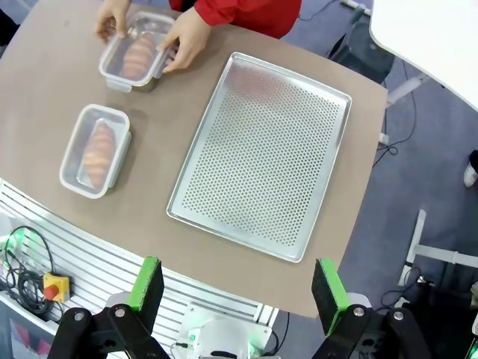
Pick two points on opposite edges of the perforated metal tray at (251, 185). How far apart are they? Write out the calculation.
Real size ≈ 30.8 cm
Opposite edges: (197, 131), (327, 180)
Size in pixels = sqrt((327 - 197)^2 + (180 - 131)^2) = 139 px
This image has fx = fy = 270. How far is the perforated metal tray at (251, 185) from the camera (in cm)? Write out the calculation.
Distance from the camera = focal length * real size / size in pixels = 270 * 30.8 / 139 = 59.8 cm
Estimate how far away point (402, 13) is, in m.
0.633
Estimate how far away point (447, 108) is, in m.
1.552
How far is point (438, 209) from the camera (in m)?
1.487
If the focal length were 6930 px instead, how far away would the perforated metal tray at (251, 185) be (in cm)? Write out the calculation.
Distance from the camera = focal length * real size / size in pixels = 6930 * 30.8 / 139 = 1535.6 cm
